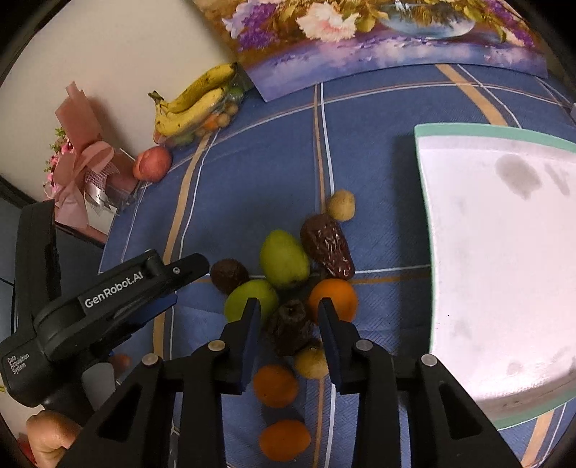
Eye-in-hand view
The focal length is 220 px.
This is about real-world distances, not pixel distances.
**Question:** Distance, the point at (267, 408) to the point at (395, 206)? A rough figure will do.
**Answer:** It comes to 200 mm.

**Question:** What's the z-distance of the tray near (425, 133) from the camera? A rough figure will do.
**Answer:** 140 mm.

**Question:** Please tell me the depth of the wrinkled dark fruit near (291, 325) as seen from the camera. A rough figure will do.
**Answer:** 125 mm, roughly.

